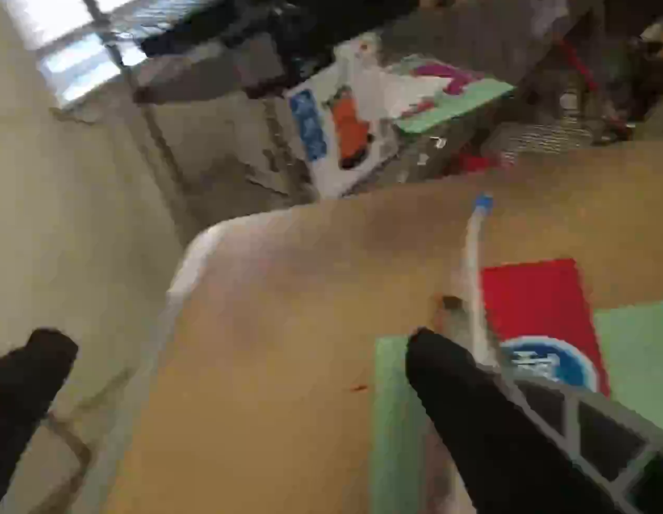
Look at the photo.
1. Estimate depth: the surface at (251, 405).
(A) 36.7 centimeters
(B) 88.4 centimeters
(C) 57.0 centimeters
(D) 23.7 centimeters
(A) 36.7 centimeters
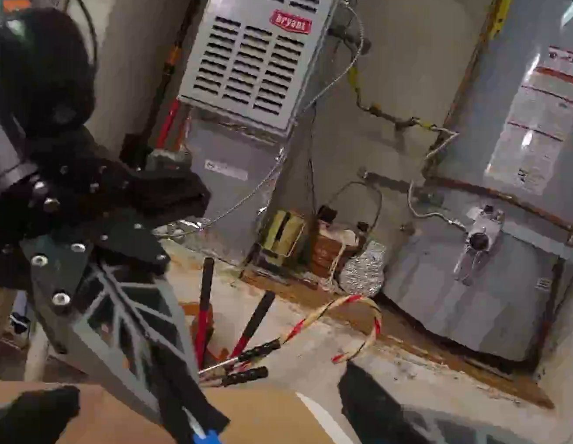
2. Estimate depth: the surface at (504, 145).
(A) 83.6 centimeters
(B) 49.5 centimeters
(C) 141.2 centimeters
(C) 141.2 centimeters
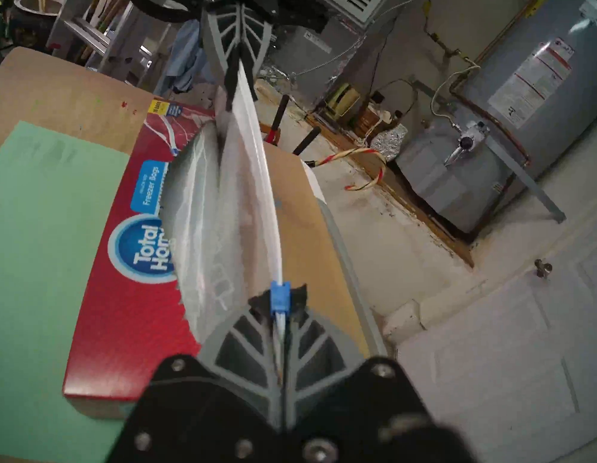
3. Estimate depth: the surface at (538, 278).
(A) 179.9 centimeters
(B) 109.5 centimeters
(B) 109.5 centimeters
